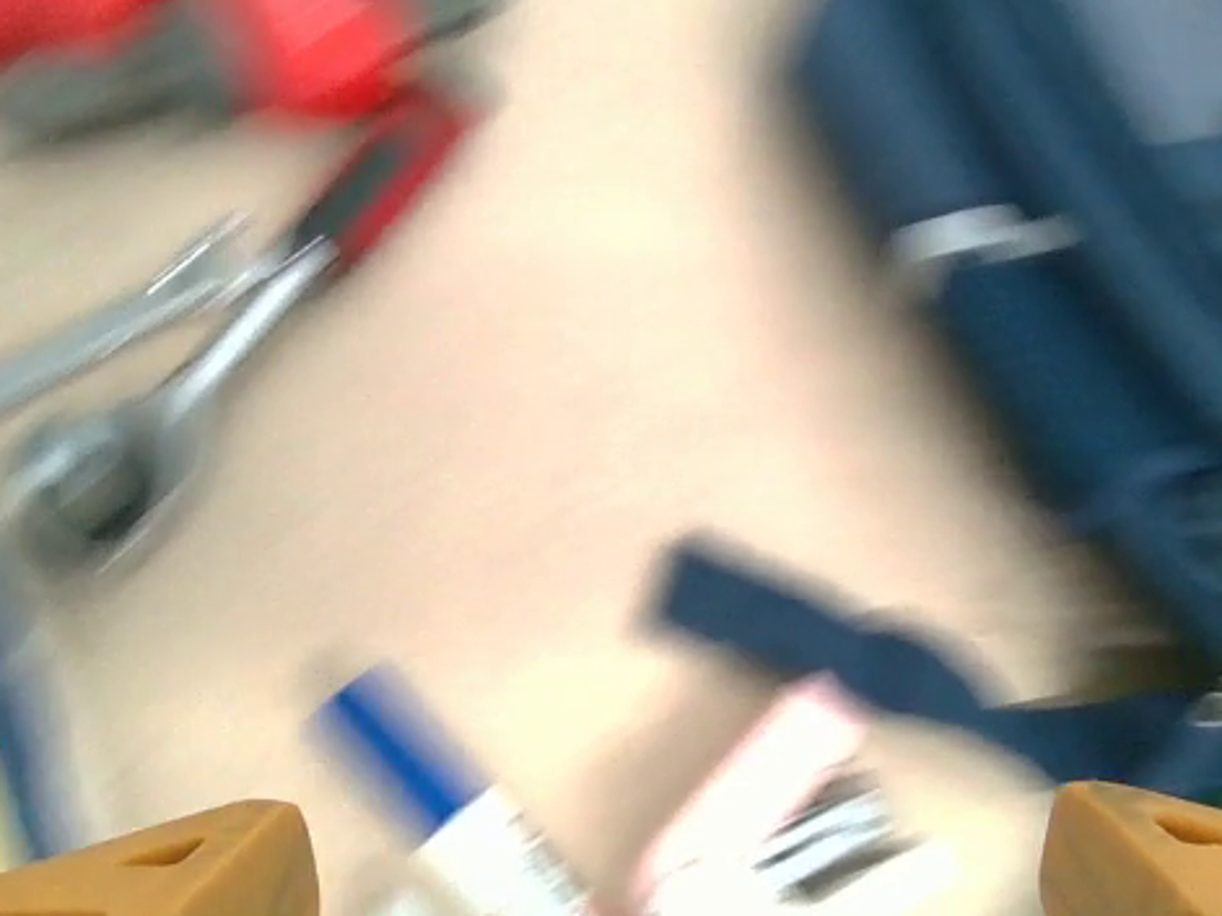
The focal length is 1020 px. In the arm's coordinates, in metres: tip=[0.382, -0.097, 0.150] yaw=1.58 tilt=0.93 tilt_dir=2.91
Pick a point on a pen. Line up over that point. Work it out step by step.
Pen: at (504, 852)
Where the gripper would land: (481, 889)
Offset right in the image ≈ 0.003 m
Offset up in the image ≈ 0.007 m
Image right, in the arm's axes = (cos(yaw), sin(yaw)) = (cos(1.58), sin(1.58)) = (-0.009, 1.000)
Image up, in the arm's axes = (-sin(yaw), cos(yaw)) = (-1.000, -0.009)
Move = offset right × image right + offset up × image up = 0.003 × (-0.009, 1.000) + 0.007 × (-1.000, -0.009) = (-0.007, 0.003) m
Target = tip + move = (0.382, -0.097) + (-0.007, 0.003) = (0.375, -0.094) m
Distance to move = √((-0.007)² + 0.003²) = 0.008 m
Lined up already (within 0.02 m)? 0.008 < 0.02, so yes
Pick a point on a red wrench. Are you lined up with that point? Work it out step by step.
Red wrench: at (180, 22)
Where the gripper would land: (481, 889)
Offset right in the image ≈ -0.088 m
Offset up in the image ≈ 0.182 m
Image right, in the arm's axes = (cos(yaw), sin(yaw)) = (cos(1.58), sin(1.58)) = (-0.009, 1.000)
Image up, in the arm's axes = (-sin(yaw), cos(yaw)) = (-1.000, -0.009)
Move = offset right × image right + offset up × image up = -0.088 × (-0.009, 1.000) + 0.182 × (-1.000, -0.009) = (-0.181, -0.090) m
Target = tip + move = (0.382, -0.097) + (-0.181, -0.090) = (0.201, -0.187) m
Distance to move = √((-0.181)² + (-0.090)²) = 0.202 m
Lined up (within 0.02 m)? 0.202 ≥ 0.02, so no
